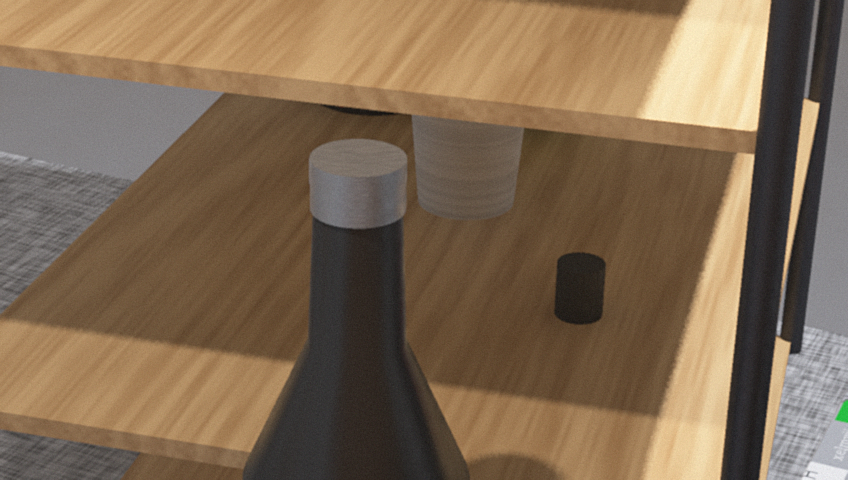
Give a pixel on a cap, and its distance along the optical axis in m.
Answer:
(579, 288), 0.779 m

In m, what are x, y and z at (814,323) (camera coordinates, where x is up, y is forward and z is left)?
(-0.114, 2.560, -0.534)

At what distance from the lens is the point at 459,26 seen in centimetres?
67.3

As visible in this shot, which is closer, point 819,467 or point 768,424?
point 819,467

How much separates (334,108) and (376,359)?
0.421 metres

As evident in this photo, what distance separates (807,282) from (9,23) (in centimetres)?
55.8

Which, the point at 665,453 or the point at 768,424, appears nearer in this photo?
the point at 665,453

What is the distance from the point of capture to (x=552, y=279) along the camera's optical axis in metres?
0.824

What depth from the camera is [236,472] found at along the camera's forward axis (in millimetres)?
951

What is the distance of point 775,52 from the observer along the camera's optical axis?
570 mm

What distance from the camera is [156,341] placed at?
76.5cm

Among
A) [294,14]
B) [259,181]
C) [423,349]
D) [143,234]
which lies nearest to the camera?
[294,14]

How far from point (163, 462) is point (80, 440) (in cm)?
25.2

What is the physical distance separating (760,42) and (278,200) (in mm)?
301

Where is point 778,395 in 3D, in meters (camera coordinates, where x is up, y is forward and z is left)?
(-0.086, 1.033, -0.196)

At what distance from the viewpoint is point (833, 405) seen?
3.412 ft

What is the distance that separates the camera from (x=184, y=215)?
34.48 inches

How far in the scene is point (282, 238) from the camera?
2.807 feet
